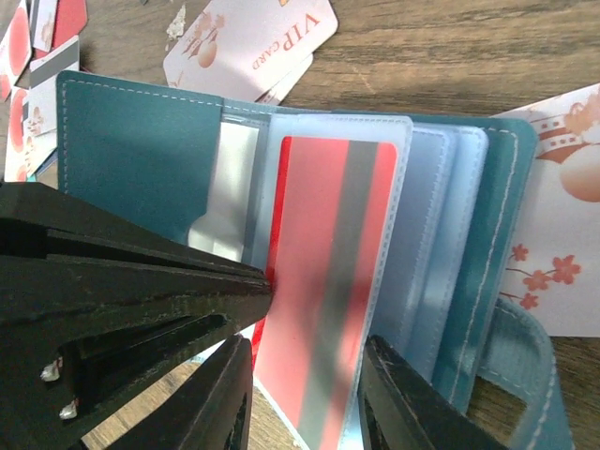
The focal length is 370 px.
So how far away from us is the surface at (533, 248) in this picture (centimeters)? I'd say 8.5 cm.
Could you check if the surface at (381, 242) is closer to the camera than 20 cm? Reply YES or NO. YES.
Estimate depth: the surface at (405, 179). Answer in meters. Roughly 0.087 m.
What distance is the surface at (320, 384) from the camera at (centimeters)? It's 10.4 cm away.
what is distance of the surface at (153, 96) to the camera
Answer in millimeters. Somewhere near 114 mm.
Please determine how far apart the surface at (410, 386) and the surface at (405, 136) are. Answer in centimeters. 5.1 cm
